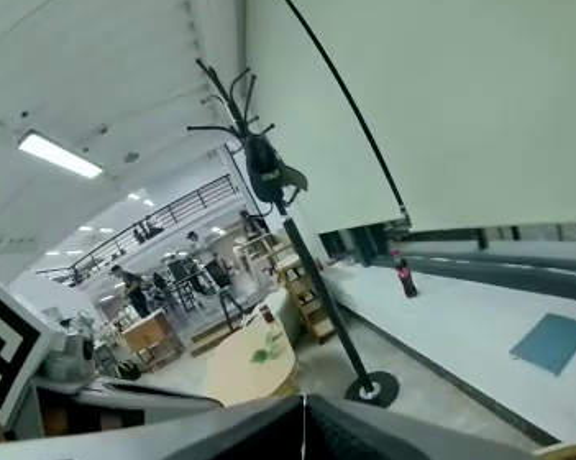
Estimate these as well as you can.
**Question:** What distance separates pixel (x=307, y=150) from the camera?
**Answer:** 185 cm

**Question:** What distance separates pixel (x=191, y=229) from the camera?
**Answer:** 464 cm

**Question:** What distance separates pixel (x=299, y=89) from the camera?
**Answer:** 150 cm

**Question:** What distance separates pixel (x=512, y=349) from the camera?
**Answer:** 46 cm

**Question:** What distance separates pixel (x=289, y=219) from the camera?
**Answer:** 104 cm

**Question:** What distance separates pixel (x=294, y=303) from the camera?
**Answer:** 215 cm

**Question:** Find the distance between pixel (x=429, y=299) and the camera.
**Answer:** 97 cm

